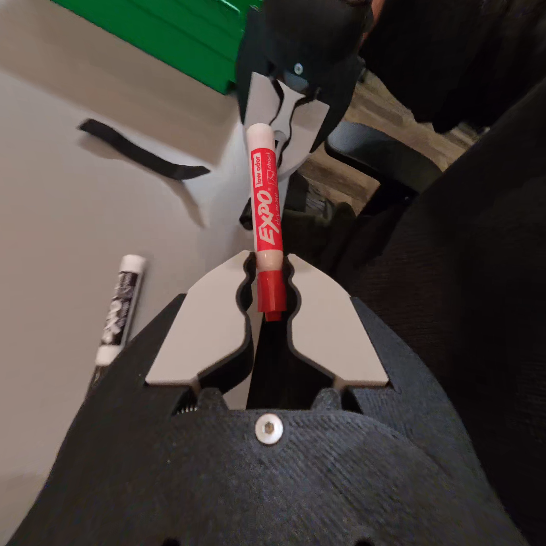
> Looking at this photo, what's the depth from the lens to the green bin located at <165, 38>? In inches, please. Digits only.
11.8
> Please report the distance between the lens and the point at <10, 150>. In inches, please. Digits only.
8.7
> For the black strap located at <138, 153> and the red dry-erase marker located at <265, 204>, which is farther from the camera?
black strap
